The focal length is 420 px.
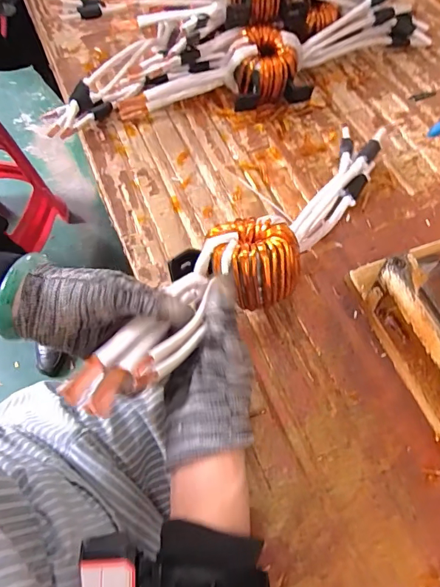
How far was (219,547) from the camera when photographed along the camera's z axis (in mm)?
232

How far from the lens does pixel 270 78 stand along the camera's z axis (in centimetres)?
51.2

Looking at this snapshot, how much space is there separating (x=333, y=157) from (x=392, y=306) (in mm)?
210

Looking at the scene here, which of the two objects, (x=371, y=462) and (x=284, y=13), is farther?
(x=284, y=13)

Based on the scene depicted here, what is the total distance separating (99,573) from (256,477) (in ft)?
0.456

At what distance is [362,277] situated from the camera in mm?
401

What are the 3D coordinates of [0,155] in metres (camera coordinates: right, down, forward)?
(-0.644, -0.404, 1.219)

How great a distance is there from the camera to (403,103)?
0.540 metres

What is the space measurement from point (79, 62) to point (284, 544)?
2.166ft

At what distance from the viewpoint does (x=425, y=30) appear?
0.593 meters

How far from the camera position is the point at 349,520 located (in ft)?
1.027

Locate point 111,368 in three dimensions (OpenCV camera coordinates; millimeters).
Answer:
(-74, 51, 284)

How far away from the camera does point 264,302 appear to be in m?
0.356

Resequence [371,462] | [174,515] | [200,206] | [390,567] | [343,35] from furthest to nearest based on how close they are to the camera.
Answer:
[343,35], [200,206], [371,462], [390,567], [174,515]

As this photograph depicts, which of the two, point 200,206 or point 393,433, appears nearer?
point 393,433

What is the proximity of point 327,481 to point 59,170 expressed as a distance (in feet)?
4.926

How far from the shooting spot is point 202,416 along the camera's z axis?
0.864ft

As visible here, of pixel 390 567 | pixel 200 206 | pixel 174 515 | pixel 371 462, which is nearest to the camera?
pixel 174 515

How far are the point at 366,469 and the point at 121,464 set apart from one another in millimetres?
240

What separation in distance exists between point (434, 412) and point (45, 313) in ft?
1.029

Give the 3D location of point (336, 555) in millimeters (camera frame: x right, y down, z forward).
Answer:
(85, 191, 303)

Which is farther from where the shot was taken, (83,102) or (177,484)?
(83,102)

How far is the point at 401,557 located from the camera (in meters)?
0.301
